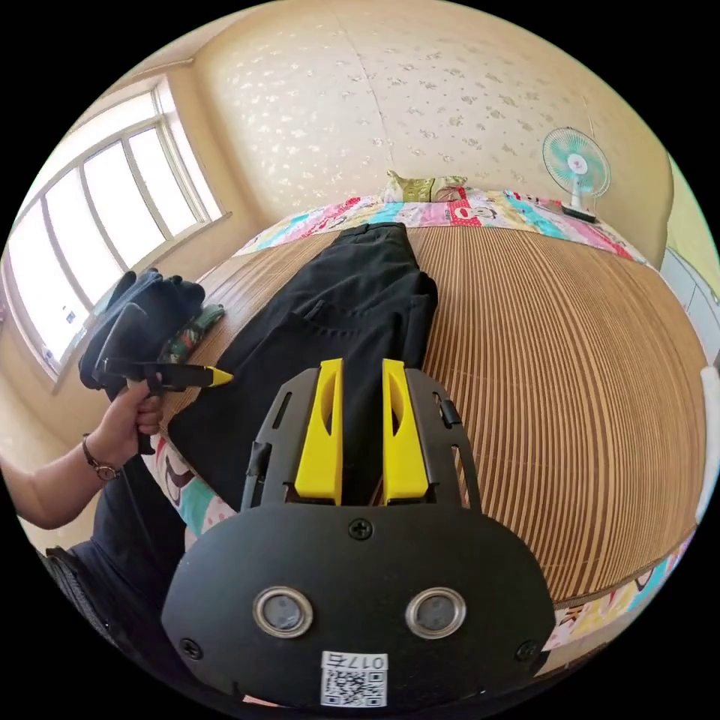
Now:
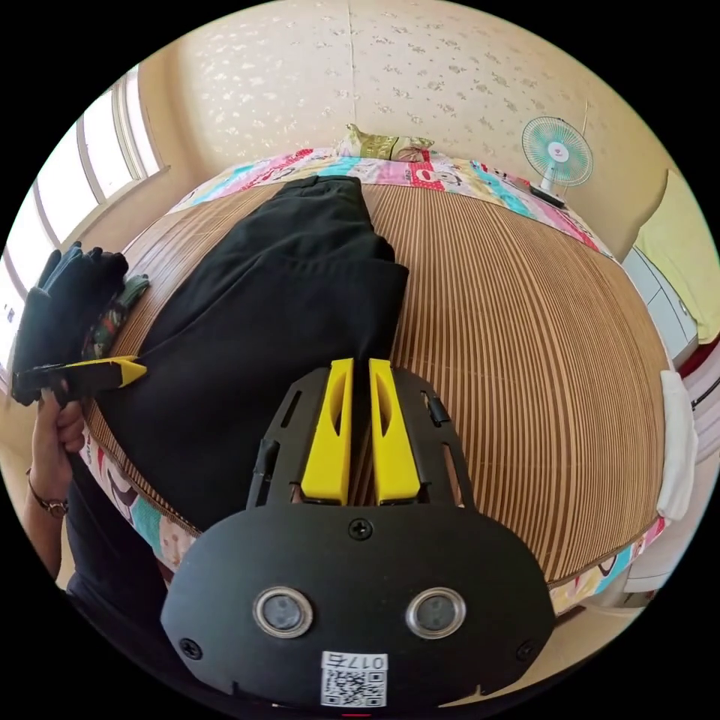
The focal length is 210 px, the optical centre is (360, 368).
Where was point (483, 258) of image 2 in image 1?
[517, 283]
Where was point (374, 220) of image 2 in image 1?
[419, 259]
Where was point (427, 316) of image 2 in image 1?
[466, 338]
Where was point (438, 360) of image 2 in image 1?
[476, 373]
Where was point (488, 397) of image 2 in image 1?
[523, 405]
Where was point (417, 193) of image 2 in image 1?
[456, 231]
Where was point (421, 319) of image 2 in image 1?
[461, 340]
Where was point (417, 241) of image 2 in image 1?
[457, 274]
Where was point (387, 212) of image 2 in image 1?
[430, 251]
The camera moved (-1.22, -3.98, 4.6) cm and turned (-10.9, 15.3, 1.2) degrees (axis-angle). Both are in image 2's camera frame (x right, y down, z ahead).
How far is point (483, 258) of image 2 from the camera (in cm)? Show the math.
Same point in image 1: (517, 283)
Lens distortion: too large to triangulate
Depth by eye ≈ 35.6 cm
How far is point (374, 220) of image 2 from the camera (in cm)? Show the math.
Same point in image 1: (419, 259)
Lens distortion: too large to triangulate
Depth by eye ≈ 42.6 cm
